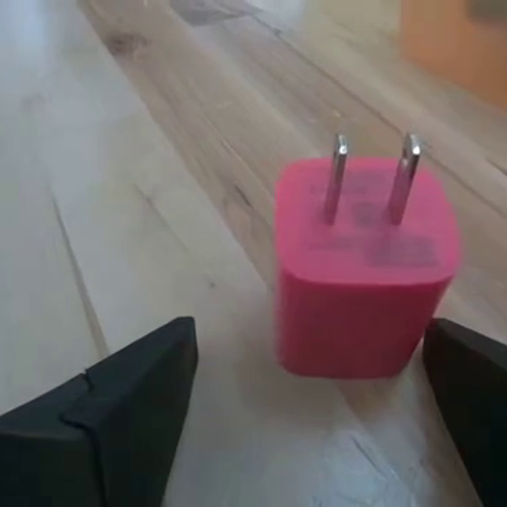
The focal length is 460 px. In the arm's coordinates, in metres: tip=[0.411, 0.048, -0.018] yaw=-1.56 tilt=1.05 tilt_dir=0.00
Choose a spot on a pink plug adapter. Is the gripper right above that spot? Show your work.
Pink plug adapter: pixel (364, 265)
Spot straight below the gripper: (313, 335)
Gap right in the image ≈ 0.005 m
Gap up in the image ≈ -0.006 m, ignoring height (the point only appears above the landing spot because of the viewpoint)
Image right, in the arm's axes = (cos(yaw), sin(yaw)) = (cos(-1.56), sin(-1.56)) = (0.011, -1.000)
Image up, in the arm's axes = (-sin(yaw), cos(yaw)) = (1.000, 0.011)
Move = gap right × image right + gap up × image up = 0.005 × (0.011, -1.000) + (-0.006) × (1.000, 0.011) = (-0.006, -0.005) m
Target = tip + move = (0.411, 0.048) + (-0.006, -0.005) = (0.405, 0.043) m
Distance to move = √((-0.006)² + (-0.005)²) = 0.008 m
Lined up (within 0.02 m)? 0.008 < 0.02, so yes
